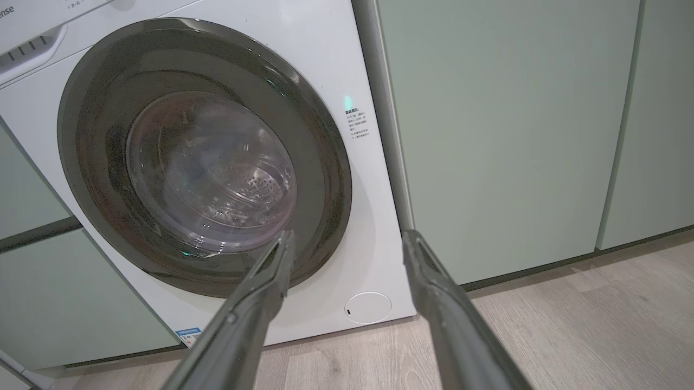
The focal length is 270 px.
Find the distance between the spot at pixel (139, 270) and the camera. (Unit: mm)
Depth: 561 millimetres.

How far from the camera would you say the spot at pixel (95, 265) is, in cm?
Depth: 56.6 centimetres.

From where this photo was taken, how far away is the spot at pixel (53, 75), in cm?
Around 38.8 centimetres.

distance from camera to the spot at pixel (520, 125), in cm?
Maybe 47.9 centimetres.

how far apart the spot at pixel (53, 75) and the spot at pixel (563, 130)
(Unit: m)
Close to 0.873 metres.

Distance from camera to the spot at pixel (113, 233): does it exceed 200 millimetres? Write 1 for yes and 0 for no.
1

